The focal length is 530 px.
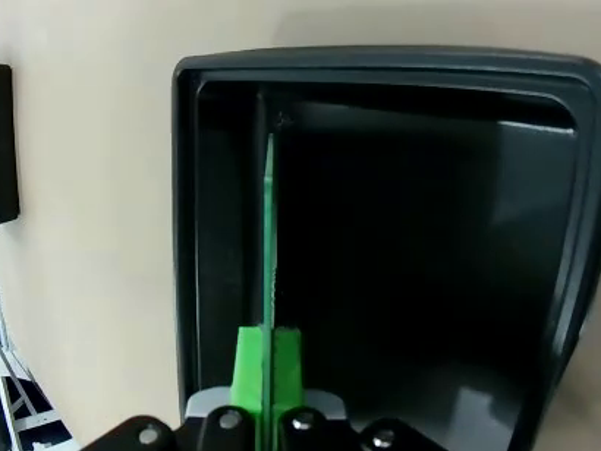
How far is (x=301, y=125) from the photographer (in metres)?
0.171

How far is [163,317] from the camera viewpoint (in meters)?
0.275

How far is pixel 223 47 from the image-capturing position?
20.1cm

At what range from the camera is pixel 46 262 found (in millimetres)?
445

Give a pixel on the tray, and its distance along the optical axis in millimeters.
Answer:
(591, 204), 83 millimeters

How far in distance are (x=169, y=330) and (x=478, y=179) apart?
19.6 cm

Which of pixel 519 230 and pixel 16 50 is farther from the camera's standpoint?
pixel 16 50

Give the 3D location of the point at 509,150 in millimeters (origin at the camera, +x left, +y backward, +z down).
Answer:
(-52, -121, -18)

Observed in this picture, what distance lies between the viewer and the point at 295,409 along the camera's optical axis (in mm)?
109

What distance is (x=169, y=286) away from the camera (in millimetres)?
264

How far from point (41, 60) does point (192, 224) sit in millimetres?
304

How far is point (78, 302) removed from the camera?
38.7cm

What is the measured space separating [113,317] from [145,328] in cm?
5.2

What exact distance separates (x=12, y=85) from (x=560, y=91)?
53.1 cm

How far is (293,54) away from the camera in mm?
130

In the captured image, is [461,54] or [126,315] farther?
[126,315]

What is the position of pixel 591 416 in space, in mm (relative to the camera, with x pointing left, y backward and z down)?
(-75, -113, 48)

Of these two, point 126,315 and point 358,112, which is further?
point 126,315
